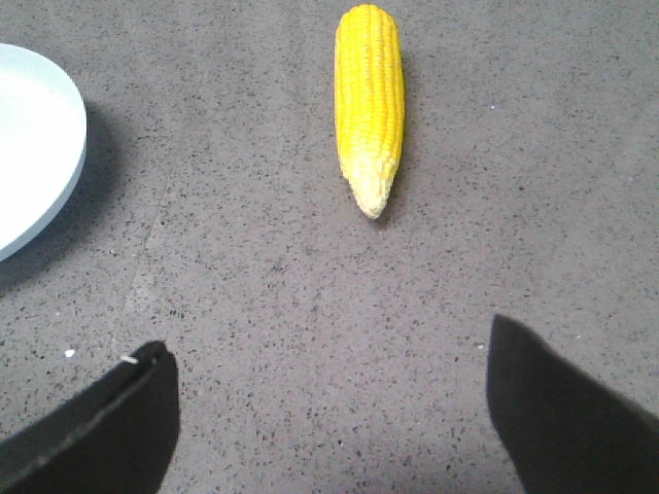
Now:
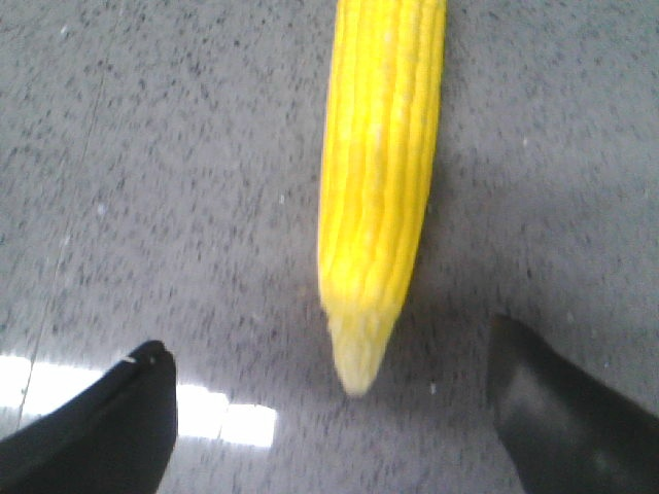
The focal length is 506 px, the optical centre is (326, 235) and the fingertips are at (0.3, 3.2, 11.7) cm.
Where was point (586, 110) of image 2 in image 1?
[501, 90]
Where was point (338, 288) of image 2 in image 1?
[352, 149]
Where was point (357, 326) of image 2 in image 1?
[368, 167]
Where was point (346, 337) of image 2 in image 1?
[362, 176]
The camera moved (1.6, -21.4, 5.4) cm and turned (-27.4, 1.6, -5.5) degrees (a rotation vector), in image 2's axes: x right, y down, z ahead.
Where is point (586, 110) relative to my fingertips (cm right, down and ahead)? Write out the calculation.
Same point in image 1: (501, 90)
Lens distortion: small
With the camera's turn undone = (501, 90) rotated by (27.4, -1.6, 5.5) degrees = (567, -213)
Parallax in y = -213 − 110 = -323 px
Pixels from centre = -213 − 235 = -448 px
Depth = (focal length × move down − pixels from centre × move ahead) ÷ parallax = (506 × (-21.4) − (-448) × 5.4) ÷ (-323) = (-10828.4 − (-2419.2)) ÷ (-323) = -8409.2 ÷ (-323) = 26.0 cm
Right of the camera = (x − centre x) × depth ÷ focal length = (586 − 326) × 26.0 ÷ 506 = 13.4 cm
Down from the camera = (y − centre y) × depth ÷ focal length = (110 − 235) × 26.0 ÷ 506 = -6.4 cm
From the fingertips = (right, down, depth) − fingertips = (13.4, -6.4, 26.0) − (0.3, 3.2, 11.7) = (13.1, -9.6, 14.3) cm
Would the fingertips close on that exact spot? no
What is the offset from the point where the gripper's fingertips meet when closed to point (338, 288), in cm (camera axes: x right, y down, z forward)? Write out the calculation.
Same point in image 1: (352, 149)
Lens distortion: small
With the camera's turn undone = (352, 149) rotated by (27.4, -1.6, 5.5) degrees = (366, -143)
Parallax in y = -143 − 288 = -431 px
Pixels from centre = -143 − 235 = -378 px
Depth = (focal length × move down − pixels from centre × move ahead) ÷ parallax = (506 × (-21.4) − (-378) × 5.4) ÷ (-431) = (-10828.4 − (-2041.2)) ÷ (-431) = -8787.2 ÷ (-431) = 20.4 cm
Right of the camera = (x − centre x) × depth ÷ focal length = (338 − 326) × 20.4 ÷ 506 = 0.5 cm
Down from the camera = (y − centre y) × depth ÷ focal length = (288 − 235) × 20.4 ÷ 506 = 2.1 cm
From the fingertips = (right, down, depth) − fingertips = (0.5, 2.1, 20.4) − (0.3, 3.2, 11.7) = (0.2, -1.1, 8.7) cm
Would the fingertips close on that exact spot? no
